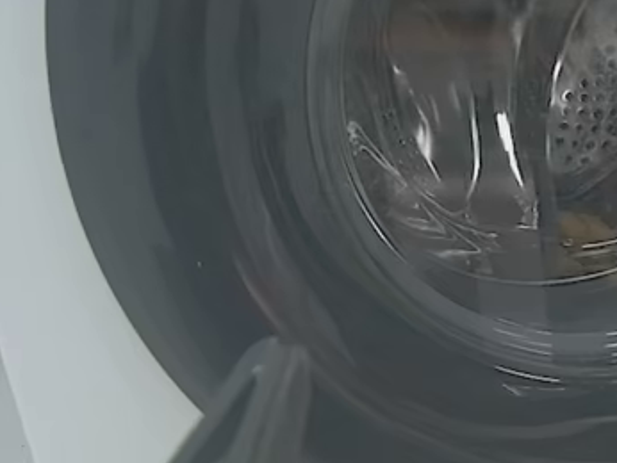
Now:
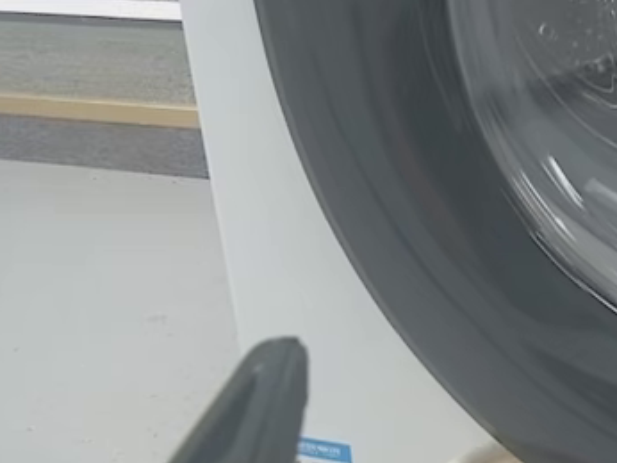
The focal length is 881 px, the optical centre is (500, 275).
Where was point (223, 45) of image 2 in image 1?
[34, 245]
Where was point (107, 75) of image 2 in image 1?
out of view
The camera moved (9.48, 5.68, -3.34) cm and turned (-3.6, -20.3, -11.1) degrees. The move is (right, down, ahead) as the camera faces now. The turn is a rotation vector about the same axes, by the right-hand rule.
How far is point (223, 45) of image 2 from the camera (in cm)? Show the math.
In image 1: (34, 245)
Lens distortion: small
Without the rotation = (34, 245) rotated by (3.6, 20.3, 11.1) degrees = (397, 143)
Disparity in x = 397 - 223 = 174 px
Pixels from centre = 397 - 500 = -103 px
Depth = (focal length · move right - pixels from centre · move ahead) / disparity = (881 · 9.48 - (-103) · (-3.34)) / 174 = (8351.88 - 344.02) / 174 = 8007.86 / 174 = 46.0 cm
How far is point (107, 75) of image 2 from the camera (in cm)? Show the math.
In image 1: out of view, so can't triangulate
Depth by eye ≈ 136.5 cm
